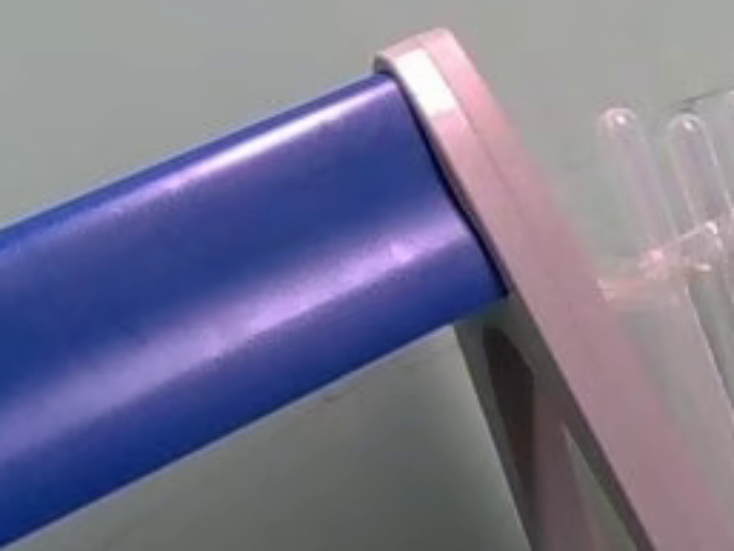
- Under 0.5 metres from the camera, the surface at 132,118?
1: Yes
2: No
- 1
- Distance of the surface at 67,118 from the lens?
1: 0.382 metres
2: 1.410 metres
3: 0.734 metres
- 1
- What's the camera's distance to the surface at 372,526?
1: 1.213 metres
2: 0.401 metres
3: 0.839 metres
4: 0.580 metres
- 2
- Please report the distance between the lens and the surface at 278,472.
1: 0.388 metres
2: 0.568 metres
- 1
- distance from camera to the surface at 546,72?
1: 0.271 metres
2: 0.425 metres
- 2
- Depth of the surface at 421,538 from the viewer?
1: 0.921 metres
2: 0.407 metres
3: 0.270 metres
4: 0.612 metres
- 2
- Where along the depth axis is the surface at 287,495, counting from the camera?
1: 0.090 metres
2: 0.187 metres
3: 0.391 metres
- 3
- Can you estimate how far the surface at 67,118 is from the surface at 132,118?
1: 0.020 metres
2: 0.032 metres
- 1
